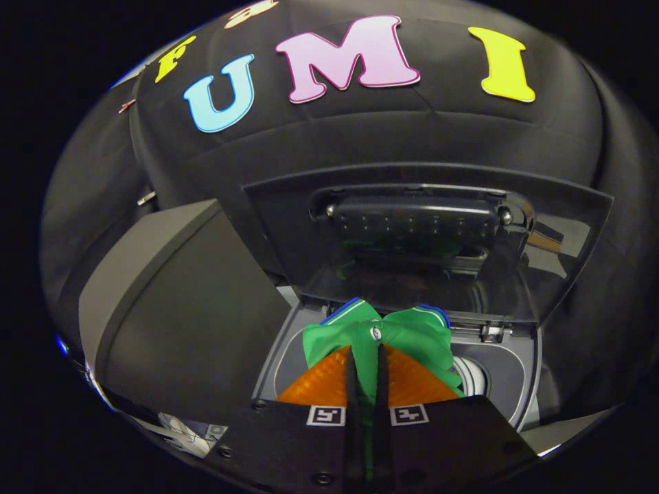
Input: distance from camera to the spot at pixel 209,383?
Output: It's 21.1 cm away.
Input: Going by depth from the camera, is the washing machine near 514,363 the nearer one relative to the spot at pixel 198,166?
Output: Yes.
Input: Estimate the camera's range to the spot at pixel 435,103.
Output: It's about 39.9 cm away.
